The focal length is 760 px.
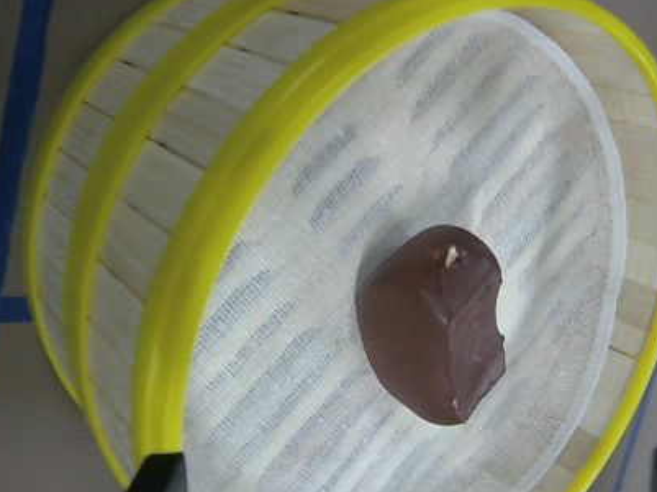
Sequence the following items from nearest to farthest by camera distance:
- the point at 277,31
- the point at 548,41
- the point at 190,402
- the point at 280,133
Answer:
the point at 280,133, the point at 277,31, the point at 190,402, the point at 548,41

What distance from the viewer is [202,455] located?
9.36 inches

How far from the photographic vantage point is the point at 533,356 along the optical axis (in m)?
0.322

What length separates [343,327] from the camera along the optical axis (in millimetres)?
259

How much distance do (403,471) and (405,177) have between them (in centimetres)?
11.9

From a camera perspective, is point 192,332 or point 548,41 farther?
point 548,41

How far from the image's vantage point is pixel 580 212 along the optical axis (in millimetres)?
309

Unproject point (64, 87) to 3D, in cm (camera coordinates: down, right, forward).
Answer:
(-5.5, -9.2, 26.5)

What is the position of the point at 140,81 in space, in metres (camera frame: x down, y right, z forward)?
(-0.050, -0.057, 0.231)

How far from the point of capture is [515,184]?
0.284 meters

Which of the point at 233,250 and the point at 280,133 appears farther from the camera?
the point at 233,250

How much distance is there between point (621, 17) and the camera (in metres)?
0.425

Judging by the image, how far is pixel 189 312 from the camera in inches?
7.17

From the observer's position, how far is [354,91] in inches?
8.89

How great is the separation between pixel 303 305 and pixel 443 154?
0.070m

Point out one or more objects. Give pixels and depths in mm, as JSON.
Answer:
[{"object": "brown bun", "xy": [433, 328], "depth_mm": 242}]
